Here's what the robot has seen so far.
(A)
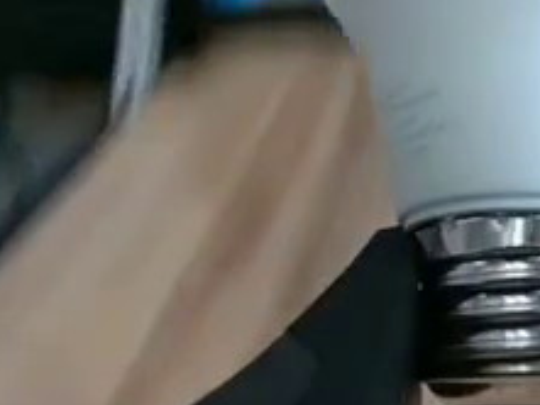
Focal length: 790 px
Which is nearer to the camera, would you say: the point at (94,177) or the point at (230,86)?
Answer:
the point at (94,177)
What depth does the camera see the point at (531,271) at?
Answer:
8.8cm
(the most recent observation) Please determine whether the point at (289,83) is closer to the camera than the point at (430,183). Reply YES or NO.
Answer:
NO
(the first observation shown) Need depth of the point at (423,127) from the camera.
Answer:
9.9cm
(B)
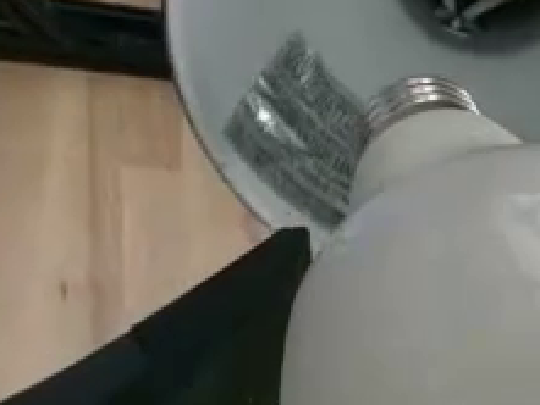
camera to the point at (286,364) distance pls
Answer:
9.0cm
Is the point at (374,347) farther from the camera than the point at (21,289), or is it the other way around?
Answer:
the point at (21,289)
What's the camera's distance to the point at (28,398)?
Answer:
7.1cm
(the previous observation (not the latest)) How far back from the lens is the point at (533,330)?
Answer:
8.7cm
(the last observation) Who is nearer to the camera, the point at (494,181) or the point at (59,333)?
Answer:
the point at (494,181)
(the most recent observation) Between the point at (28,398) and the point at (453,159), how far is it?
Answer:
4.6cm
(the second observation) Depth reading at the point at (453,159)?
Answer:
8.4cm
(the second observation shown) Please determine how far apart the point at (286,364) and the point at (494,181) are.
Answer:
3.0cm
